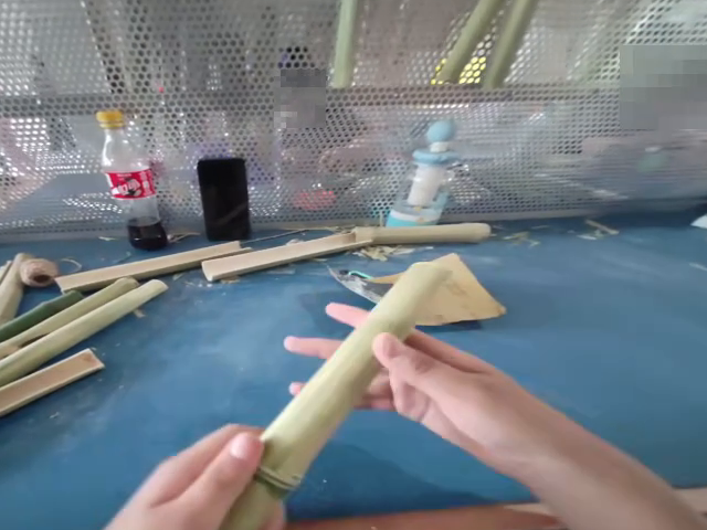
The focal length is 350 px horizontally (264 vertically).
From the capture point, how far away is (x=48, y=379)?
0.232 m

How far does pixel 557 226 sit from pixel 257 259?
54.7 cm

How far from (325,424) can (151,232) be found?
48.8 centimetres

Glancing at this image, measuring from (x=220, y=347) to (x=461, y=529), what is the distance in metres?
0.258

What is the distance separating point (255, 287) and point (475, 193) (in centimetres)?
61.0

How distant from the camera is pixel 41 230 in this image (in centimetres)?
52.9

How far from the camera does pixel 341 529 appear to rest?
0.191 metres

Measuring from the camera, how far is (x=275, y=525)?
14.7 cm

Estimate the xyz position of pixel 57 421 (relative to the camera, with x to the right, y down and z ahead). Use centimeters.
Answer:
(-23.3, 16.4, 20.8)

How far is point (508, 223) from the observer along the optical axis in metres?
0.753

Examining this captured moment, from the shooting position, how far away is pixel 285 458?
156 mm

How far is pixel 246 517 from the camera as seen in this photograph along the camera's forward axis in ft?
0.449

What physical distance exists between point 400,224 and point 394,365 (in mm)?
501

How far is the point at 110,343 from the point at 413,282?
12.20 inches

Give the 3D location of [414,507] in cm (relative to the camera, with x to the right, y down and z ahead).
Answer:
(4.2, 20.8, 21.8)

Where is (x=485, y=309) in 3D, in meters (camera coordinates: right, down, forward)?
(0.135, 0.067, 0.427)

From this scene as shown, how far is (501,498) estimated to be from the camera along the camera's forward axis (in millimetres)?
241

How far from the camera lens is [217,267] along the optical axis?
0.467 m
